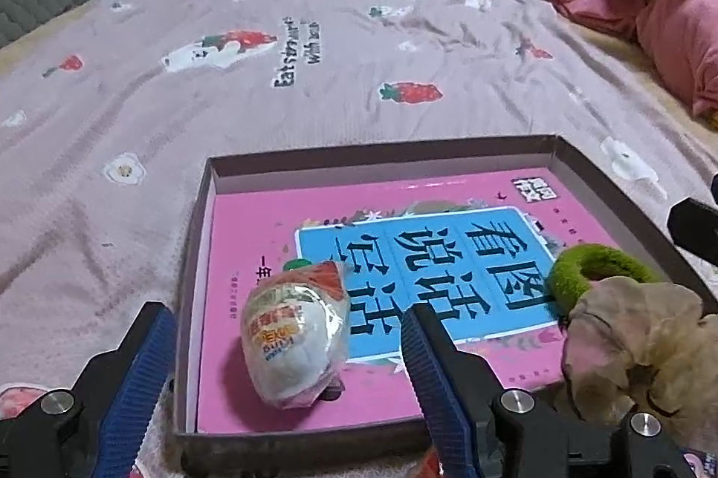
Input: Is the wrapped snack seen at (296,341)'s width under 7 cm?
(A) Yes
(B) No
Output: (A)
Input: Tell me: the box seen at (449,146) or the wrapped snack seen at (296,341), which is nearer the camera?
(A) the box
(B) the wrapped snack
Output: (B)
